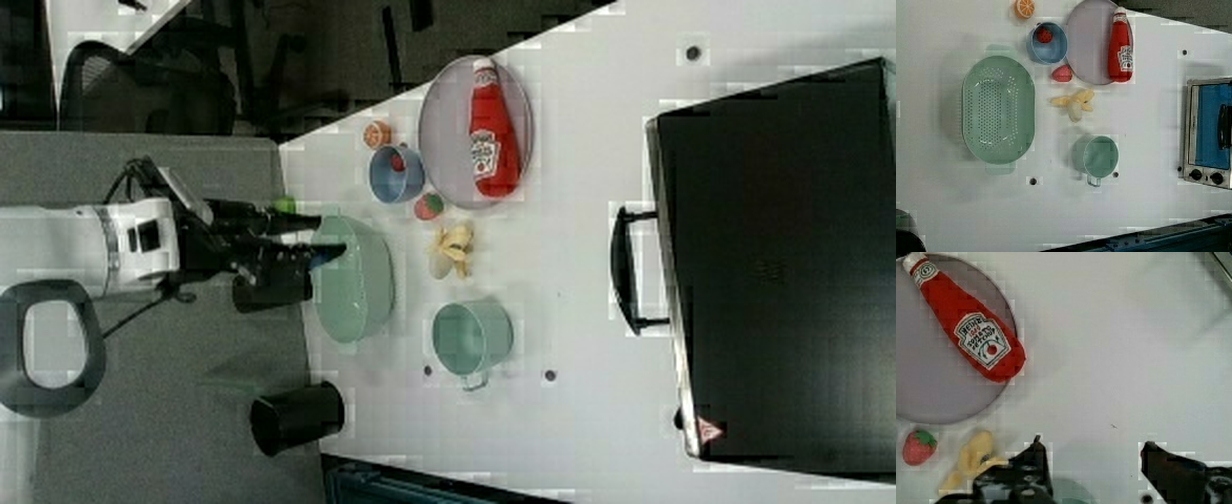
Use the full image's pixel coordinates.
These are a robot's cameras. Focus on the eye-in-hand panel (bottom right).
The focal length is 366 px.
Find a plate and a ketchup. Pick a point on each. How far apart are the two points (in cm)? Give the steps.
Plate: at (897, 371), depth ≈ 54.0 cm
Ketchup: at (970, 326), depth ≈ 49.6 cm
Difference in the image plane ≈ 12.8 cm
Depth difference = 54.0 − 49.6 = 4.4 cm
Straight-line distance = √(difference in the image plane² + depth difference²) = √(12.8² + 4.4²) = 13.5 cm
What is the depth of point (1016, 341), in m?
0.506
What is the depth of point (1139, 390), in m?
0.559
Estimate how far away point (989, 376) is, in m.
0.507
